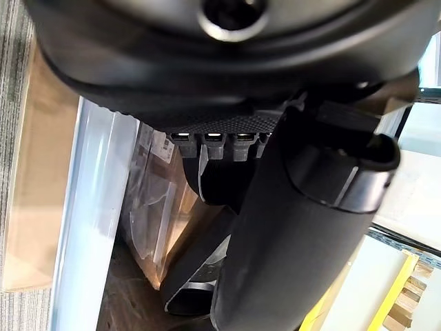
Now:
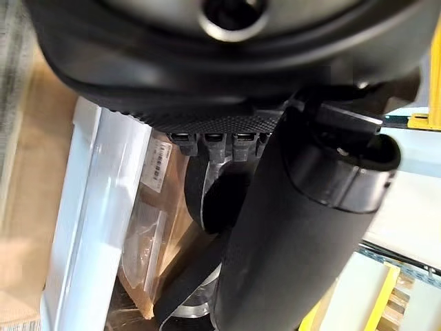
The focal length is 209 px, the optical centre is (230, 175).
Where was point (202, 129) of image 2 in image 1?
on the gripper
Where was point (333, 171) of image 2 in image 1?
on the gripper
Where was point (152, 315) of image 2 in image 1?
[160, 288]
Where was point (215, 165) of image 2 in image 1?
hidden
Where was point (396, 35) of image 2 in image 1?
on the gripper
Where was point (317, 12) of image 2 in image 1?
on the gripper
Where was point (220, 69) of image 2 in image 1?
on the gripper
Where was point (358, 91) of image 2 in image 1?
on the gripper
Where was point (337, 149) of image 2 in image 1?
on the gripper
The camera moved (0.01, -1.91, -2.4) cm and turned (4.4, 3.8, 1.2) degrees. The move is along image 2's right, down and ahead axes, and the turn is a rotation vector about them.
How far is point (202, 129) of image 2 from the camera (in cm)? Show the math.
Match in image 1: it moves with the camera, so can't triangulate
Depth ≈ 9.1 cm
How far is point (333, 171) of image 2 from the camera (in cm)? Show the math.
Match in image 1: it moves with the camera, so can't triangulate
Depth ≈ 5.3 cm
